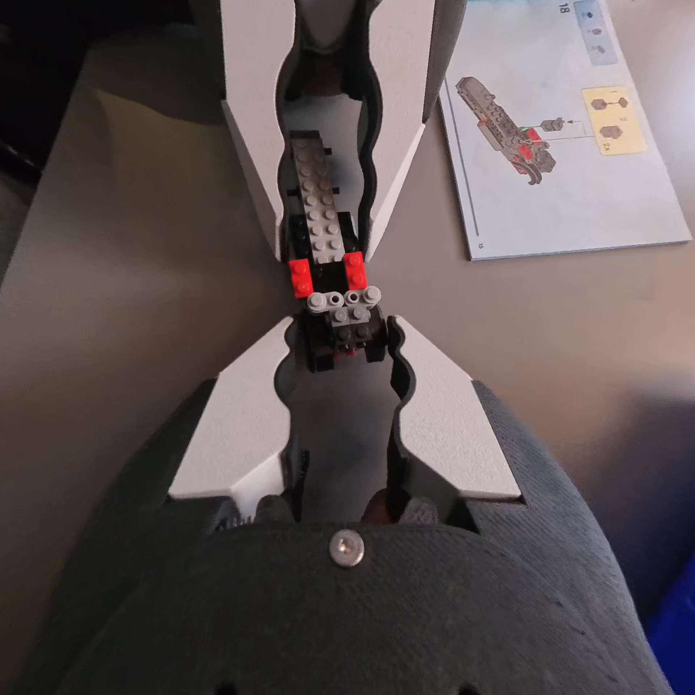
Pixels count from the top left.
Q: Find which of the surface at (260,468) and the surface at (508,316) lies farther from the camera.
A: Farther: the surface at (508,316)
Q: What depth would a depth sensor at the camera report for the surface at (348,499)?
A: About 13.8 cm from the camera.
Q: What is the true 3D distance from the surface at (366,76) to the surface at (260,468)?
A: Approximately 14.8 cm.
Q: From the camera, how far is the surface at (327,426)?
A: I'd say 14.6 cm.
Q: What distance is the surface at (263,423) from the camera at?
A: Roughly 7.8 cm from the viewpoint.
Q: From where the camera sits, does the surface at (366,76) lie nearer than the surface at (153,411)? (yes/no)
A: yes
